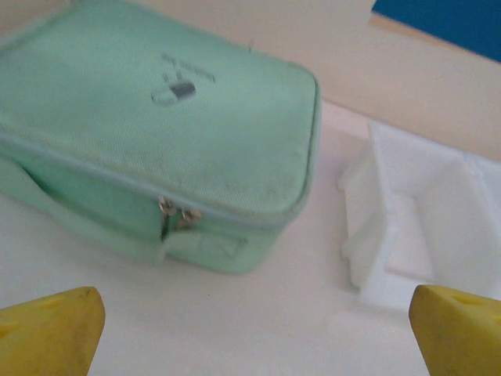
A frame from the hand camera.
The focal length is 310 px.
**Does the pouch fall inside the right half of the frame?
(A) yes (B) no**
B

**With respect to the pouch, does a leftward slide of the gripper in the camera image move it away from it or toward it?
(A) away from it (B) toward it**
B

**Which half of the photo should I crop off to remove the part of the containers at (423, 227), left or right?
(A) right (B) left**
A

